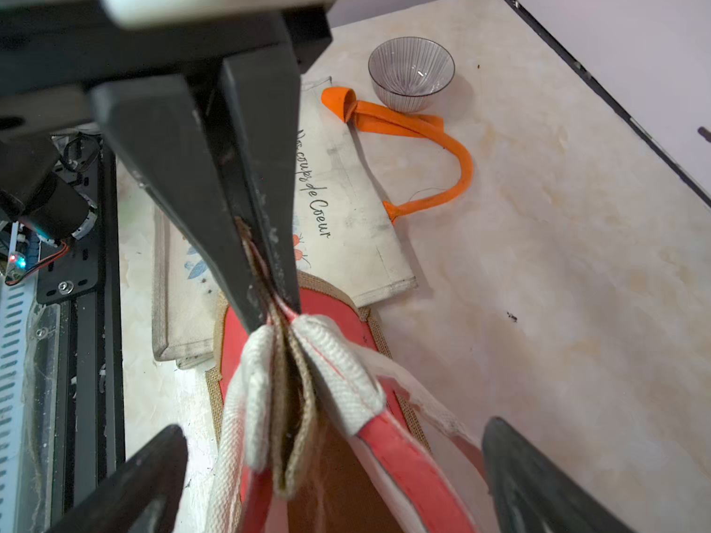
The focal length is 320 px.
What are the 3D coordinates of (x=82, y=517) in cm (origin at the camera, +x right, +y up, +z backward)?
(-5.5, -4.7, -6.1)

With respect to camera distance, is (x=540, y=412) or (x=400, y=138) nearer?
(x=540, y=412)

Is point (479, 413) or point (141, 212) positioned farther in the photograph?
point (141, 212)

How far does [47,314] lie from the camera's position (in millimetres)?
334

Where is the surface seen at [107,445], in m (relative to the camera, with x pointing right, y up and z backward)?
(-0.242, -0.162, -0.294)

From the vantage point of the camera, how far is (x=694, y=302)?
0.367 metres

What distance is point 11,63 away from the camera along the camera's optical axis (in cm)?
5.8

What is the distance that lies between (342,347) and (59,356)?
1.277 feet

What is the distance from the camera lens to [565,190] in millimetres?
422

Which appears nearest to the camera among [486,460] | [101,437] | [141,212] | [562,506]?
[562,506]

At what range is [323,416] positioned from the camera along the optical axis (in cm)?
10.5

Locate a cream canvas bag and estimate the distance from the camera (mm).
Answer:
[348, 225], 371 mm

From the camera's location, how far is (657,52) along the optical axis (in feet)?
1.471

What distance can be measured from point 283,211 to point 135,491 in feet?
0.255

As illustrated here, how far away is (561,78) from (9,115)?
0.639 meters

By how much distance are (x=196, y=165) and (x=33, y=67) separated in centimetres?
3.5

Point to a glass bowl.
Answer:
(412, 70)

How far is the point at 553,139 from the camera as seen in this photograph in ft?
1.500

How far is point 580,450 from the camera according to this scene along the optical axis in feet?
1.002
